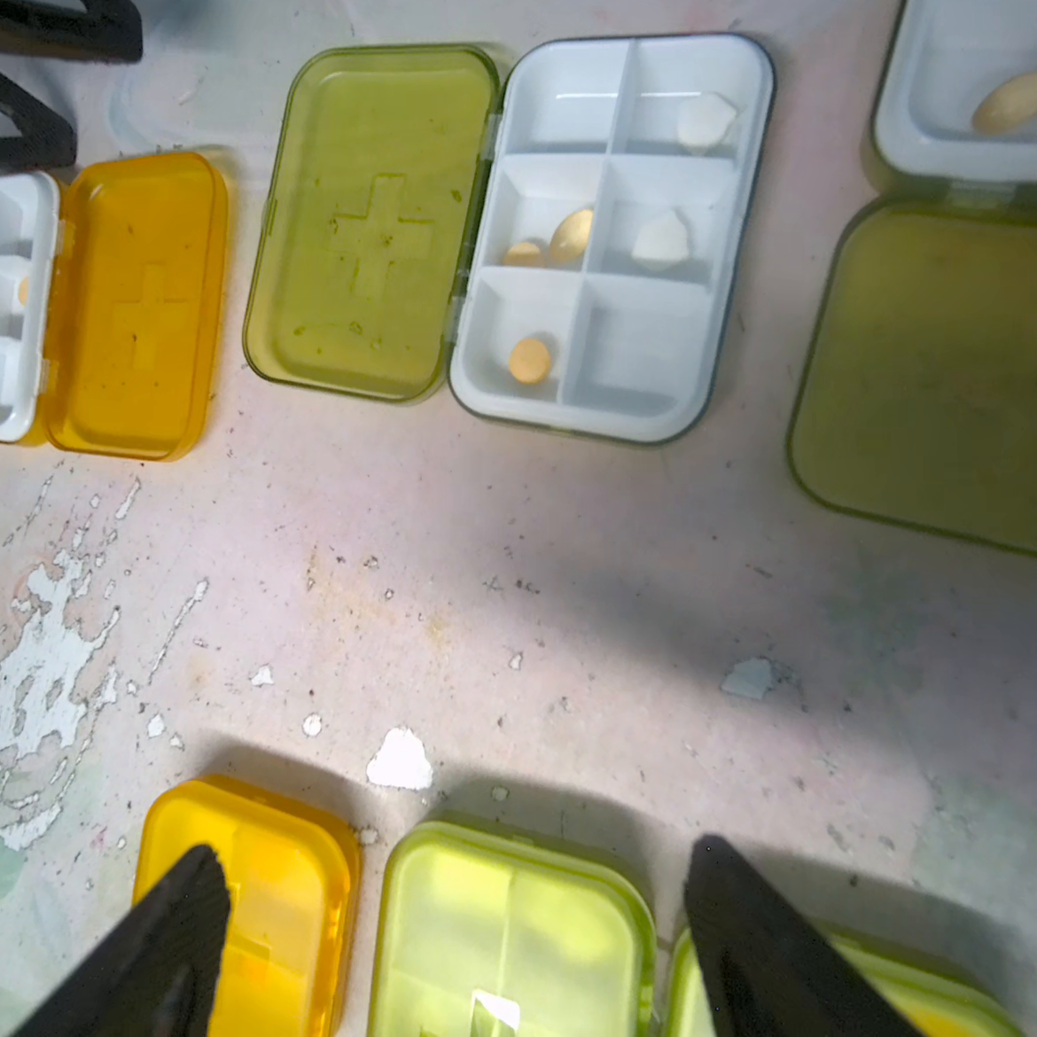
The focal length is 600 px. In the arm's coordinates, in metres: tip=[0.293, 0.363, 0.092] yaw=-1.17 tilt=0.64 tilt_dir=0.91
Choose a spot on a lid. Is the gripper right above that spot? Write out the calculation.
Lid: pixel (513, 928)
Spot straight below the gripper: (535, 736)
Gap right in the image ≈ -0.003 m
Gap up in the image ≈ -0.040 m
Image right, in the arm's axes = (cos(yaw), sin(yaw)) = (cos(-1.17), sin(-1.17)) = (0.390, -0.921)
Image up, in the arm's axes = (-sin(yaw), cos(yaw)) = (0.921, 0.390)
Move = gap right × image right + gap up × image up = -0.003 × (0.390, -0.921) + (-0.040) × (0.921, 0.390) = (-0.038, -0.013) m
New position = tip + move = (0.293, 0.363) + (-0.038, -0.013) = (0.255, 0.350) m
Length of the move = √((-0.038)² + (-0.013)²) = 0.040 m
Lined up (within 0.02 m)? 0.040 ≥ 0.02, so no
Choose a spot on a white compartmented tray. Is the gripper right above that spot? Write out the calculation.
White compartmented tray: pixel (625, 322)
Spot straight below the gripper: (535, 736)
Gap right in the image ≈ 0.027 m
Gap up in the image ≈ 0.104 m
Image right, in the arm's axes = (cos(yaw), sin(yaw)) = (cos(-1.17), sin(-1.17)) = (0.390, -0.921)
Image up, in the arm's axes = (-sin(yaw), cos(yaw)) = (0.921, 0.390)
Move = gap right × image right + gap up × image up = 0.027 × (0.390, -0.921) + 0.104 × (0.921, 0.390) = (0.106, 0.016) m
New position = tip + move = (0.293, 0.363) + (0.106, 0.016) = (0.399, 0.379) m
Length of the move = √(0.106² + 0.016²) = 0.107 m
Lined up (within 0.02 m)? 0.107 ≥ 0.02, so no
